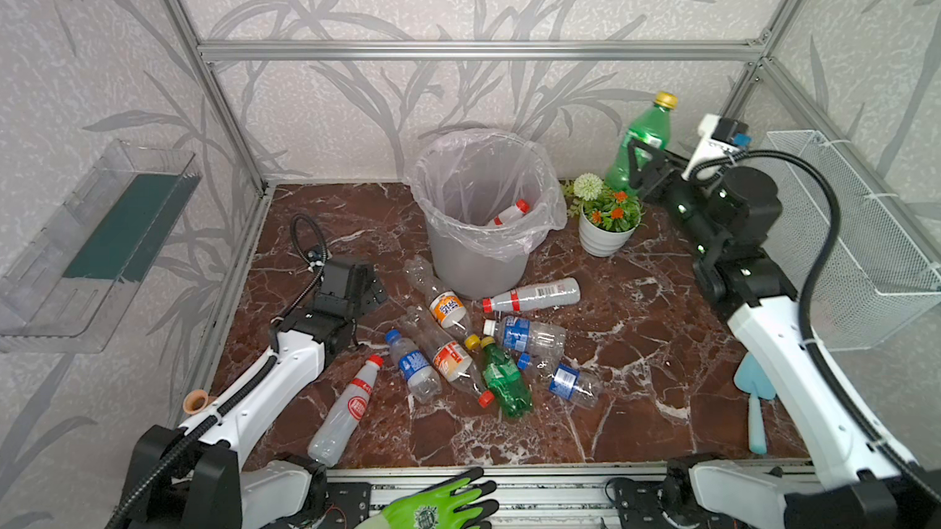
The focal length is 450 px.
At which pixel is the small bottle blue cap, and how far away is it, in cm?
(416, 369), 85.2 cm
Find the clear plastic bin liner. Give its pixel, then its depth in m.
(492, 194), 1.023 m
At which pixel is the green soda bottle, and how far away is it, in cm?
(502, 374), 86.1 cm
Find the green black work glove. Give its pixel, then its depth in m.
(451, 515), 0.731 m
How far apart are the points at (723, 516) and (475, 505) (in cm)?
40.2
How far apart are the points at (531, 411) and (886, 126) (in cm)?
75.3
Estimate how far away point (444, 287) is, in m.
0.99
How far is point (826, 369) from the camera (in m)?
0.45
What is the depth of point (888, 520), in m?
0.38
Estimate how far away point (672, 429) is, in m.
0.83
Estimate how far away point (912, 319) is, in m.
0.65
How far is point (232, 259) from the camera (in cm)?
113.3
